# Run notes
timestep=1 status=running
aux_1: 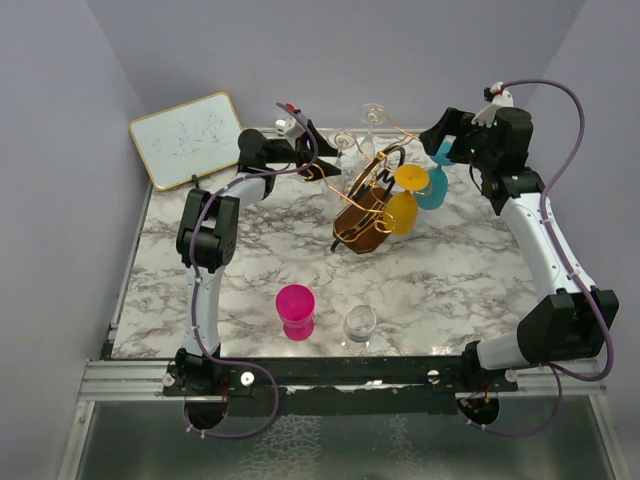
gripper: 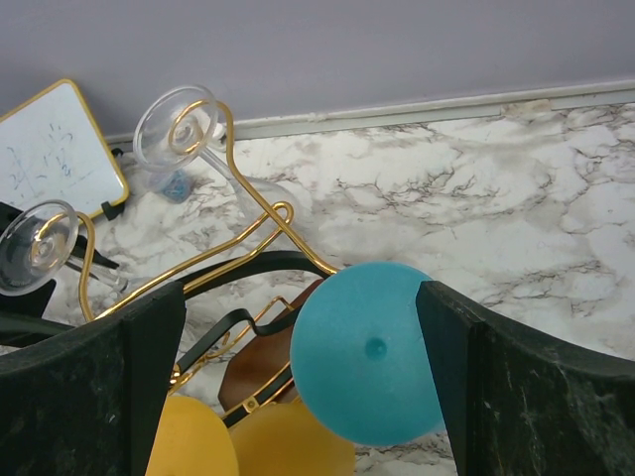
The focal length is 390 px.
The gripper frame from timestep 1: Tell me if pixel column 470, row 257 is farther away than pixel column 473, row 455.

yep

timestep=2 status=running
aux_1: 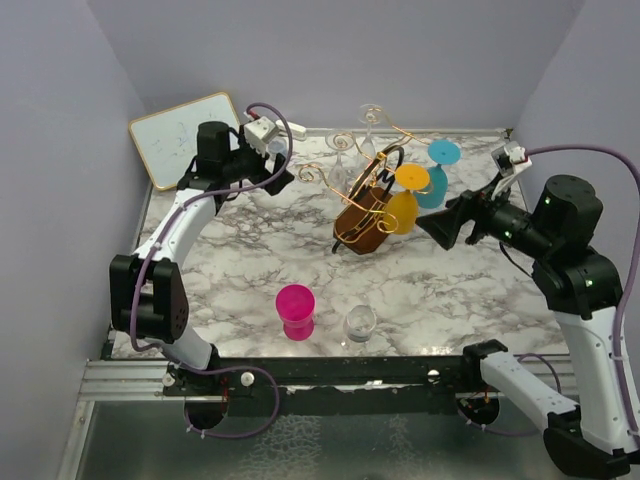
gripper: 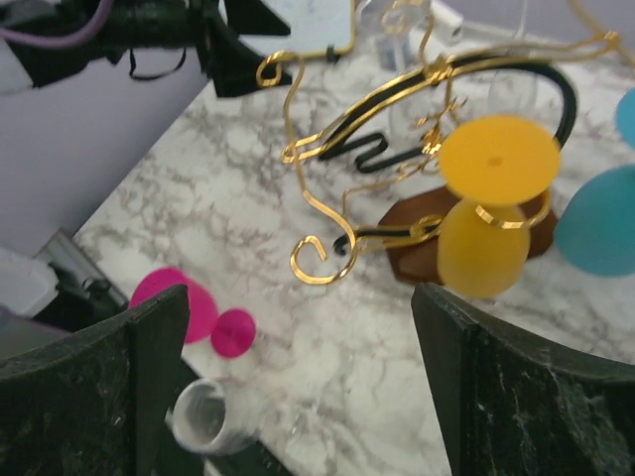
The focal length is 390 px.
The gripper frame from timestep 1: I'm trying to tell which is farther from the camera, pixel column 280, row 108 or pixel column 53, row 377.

pixel column 280, row 108

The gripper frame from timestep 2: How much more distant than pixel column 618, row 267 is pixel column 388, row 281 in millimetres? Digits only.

201

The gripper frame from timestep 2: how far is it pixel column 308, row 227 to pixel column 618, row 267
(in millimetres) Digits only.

395

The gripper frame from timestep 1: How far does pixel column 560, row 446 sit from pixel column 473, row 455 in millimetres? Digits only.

38

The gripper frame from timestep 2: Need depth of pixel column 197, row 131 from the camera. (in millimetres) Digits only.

800

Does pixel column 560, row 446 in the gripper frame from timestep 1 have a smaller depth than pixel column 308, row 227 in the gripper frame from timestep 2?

yep

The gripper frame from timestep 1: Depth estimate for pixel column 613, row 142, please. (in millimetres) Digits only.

412

